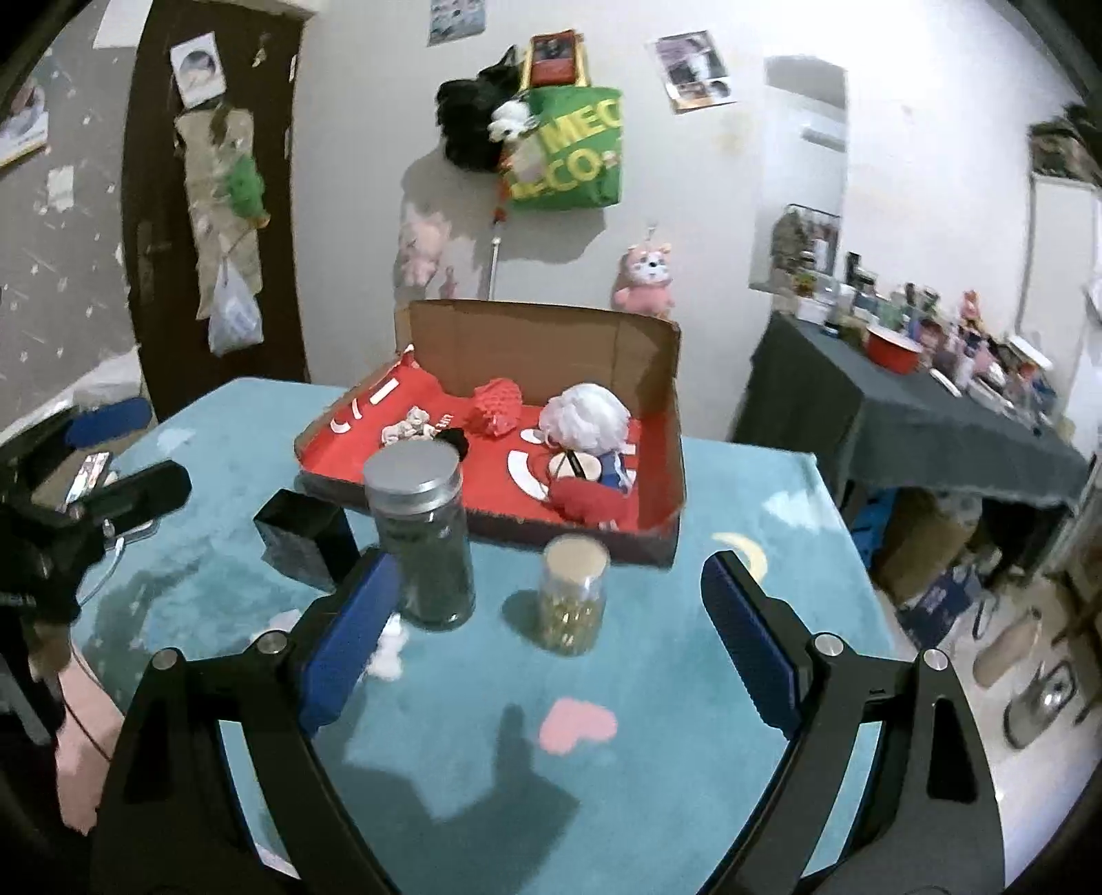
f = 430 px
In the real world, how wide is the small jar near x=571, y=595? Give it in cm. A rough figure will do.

4cm

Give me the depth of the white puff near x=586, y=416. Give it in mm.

440mm

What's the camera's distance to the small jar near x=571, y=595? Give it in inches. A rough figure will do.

9in

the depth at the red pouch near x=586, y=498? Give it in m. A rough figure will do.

0.36m

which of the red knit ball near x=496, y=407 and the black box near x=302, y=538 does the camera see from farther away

The red knit ball

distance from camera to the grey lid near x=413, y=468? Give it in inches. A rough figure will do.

9in

